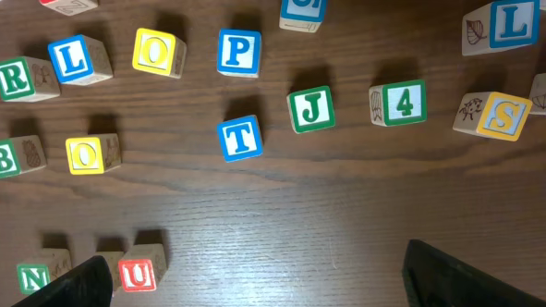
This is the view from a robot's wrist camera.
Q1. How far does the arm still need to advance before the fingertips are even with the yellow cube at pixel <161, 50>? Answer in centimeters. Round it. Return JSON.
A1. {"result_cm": 16}

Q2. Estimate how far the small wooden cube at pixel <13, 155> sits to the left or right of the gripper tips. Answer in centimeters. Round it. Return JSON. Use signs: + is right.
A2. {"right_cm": -19}

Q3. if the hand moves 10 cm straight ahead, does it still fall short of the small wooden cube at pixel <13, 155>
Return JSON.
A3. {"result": true}

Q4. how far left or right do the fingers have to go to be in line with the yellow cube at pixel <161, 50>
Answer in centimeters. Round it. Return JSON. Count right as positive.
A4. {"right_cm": -6}

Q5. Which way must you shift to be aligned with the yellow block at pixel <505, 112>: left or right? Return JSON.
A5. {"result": "right"}

